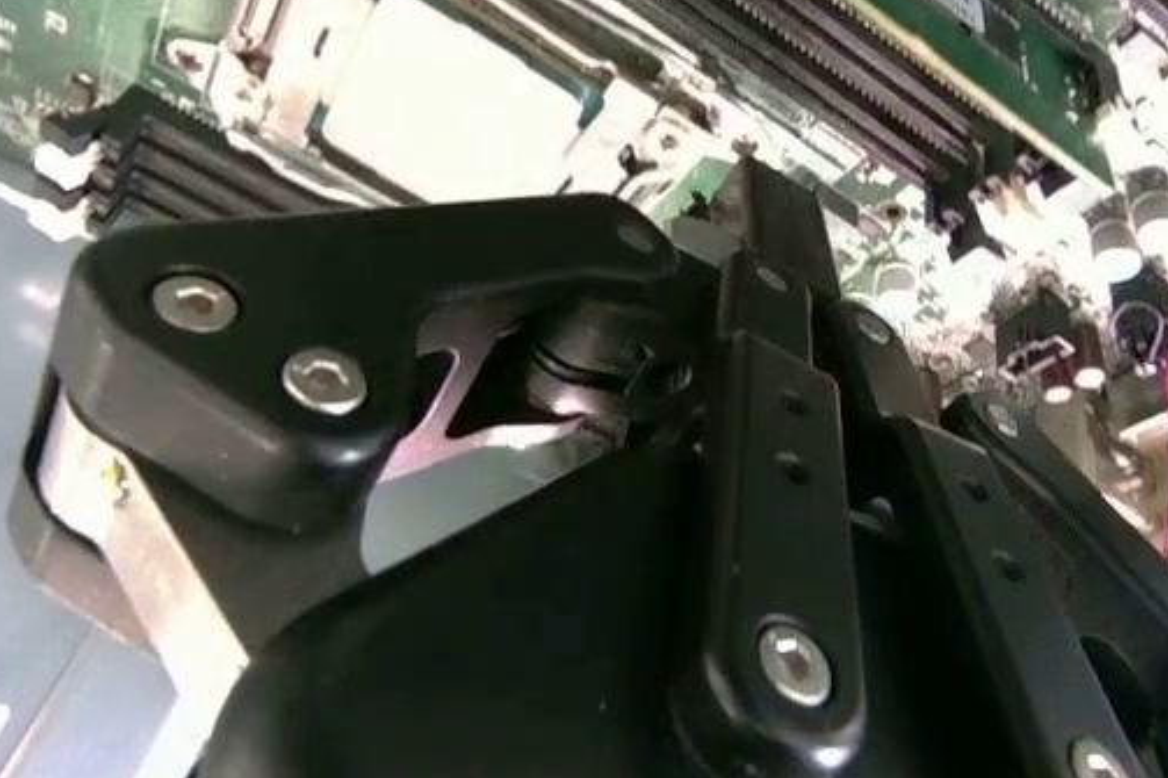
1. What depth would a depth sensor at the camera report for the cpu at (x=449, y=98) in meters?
0.164 m
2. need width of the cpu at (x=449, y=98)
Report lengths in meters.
0.043 m
